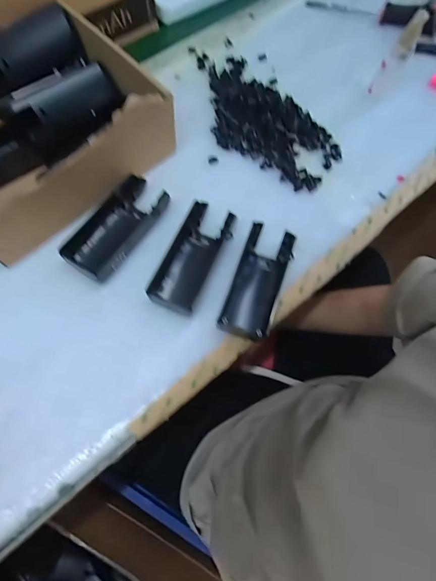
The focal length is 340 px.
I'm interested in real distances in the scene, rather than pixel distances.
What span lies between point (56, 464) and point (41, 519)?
39 mm

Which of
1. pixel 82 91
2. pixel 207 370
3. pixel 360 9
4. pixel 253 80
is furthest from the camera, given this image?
pixel 360 9

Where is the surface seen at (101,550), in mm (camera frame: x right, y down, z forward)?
(-164, 368, 473)

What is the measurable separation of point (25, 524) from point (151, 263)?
0.222 metres

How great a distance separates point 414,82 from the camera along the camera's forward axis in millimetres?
412

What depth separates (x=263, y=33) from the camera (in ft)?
1.424

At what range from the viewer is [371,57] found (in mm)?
428

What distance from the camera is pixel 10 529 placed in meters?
0.245

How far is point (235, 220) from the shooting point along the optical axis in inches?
12.58

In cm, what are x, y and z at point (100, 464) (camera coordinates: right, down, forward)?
(-9.3, 13.8, 26.5)

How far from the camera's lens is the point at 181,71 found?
405mm

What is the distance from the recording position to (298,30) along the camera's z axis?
0.439 metres

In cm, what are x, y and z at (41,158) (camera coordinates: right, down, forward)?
(-18.0, -13.5, 34.1)

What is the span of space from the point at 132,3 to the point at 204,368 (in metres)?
0.434

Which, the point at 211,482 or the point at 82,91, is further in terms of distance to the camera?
the point at 211,482

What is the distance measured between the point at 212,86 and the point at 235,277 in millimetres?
243

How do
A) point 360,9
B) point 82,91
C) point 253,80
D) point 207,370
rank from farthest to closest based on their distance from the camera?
point 360,9 → point 253,80 → point 82,91 → point 207,370

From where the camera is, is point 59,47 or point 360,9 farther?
point 360,9

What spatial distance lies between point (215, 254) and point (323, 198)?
0.440ft

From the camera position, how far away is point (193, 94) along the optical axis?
0.393 metres

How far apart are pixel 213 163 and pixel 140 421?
0.267 metres

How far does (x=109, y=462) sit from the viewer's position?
0.875 feet

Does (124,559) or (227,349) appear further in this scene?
(124,559)
